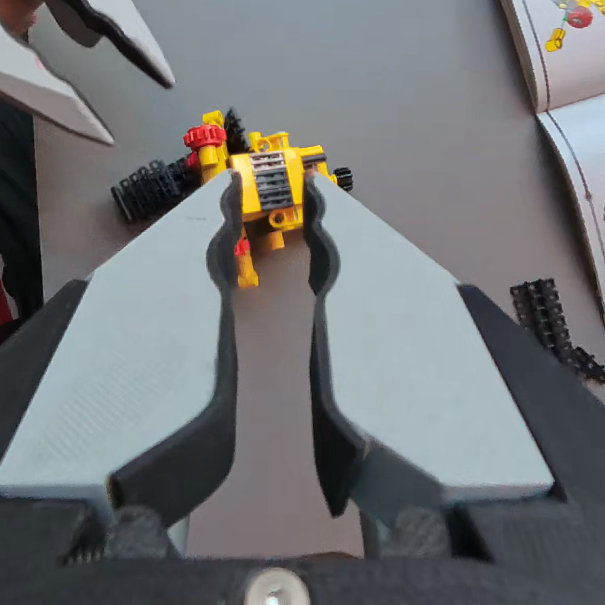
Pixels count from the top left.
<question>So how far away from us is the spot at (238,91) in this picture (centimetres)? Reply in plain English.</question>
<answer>28.3 centimetres.</answer>
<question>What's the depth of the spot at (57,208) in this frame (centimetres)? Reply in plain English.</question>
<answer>About 29.8 centimetres from the camera.</answer>
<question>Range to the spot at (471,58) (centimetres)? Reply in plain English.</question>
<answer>The spot at (471,58) sits about 27.2 centimetres away.</answer>
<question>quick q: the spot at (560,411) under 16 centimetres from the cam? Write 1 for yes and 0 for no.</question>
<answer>1</answer>
